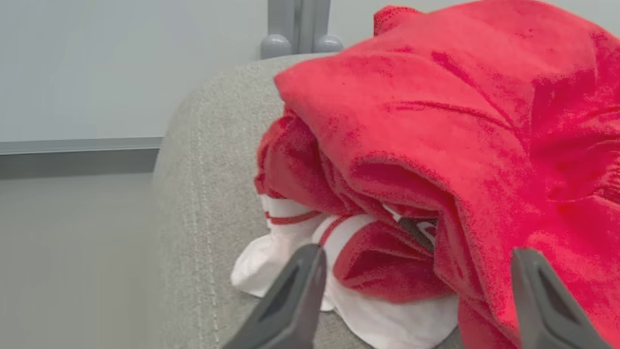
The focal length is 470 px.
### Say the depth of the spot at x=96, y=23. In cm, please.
59.8

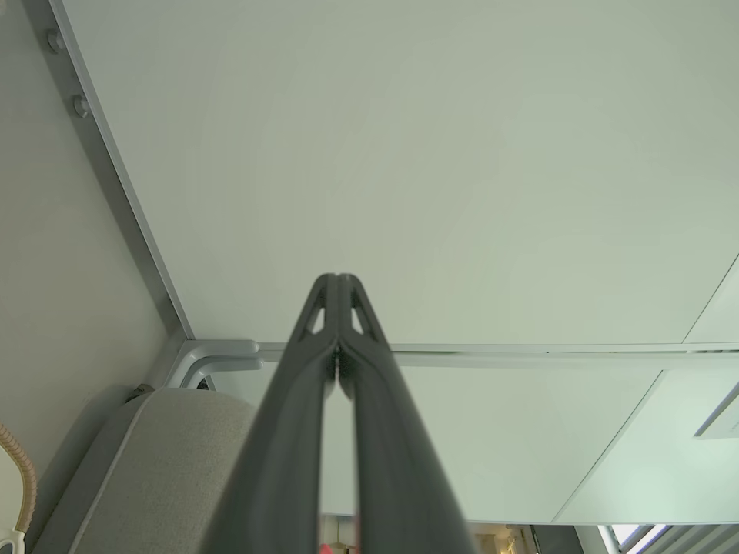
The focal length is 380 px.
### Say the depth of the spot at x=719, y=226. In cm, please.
65.2

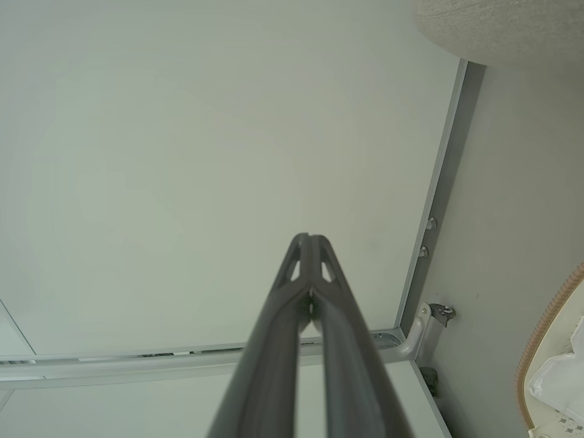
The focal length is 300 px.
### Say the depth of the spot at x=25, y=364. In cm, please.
87.2

